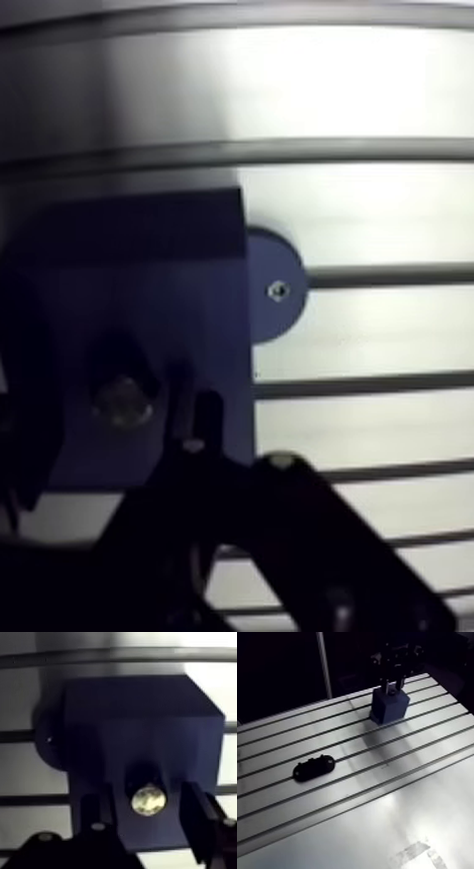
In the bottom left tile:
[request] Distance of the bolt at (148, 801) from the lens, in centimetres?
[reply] About 17.9 centimetres
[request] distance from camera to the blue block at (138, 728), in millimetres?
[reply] About 170 millimetres
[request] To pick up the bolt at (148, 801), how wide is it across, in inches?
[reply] About 0.6 inches
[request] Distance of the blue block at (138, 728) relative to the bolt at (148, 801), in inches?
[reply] About 1.4 inches
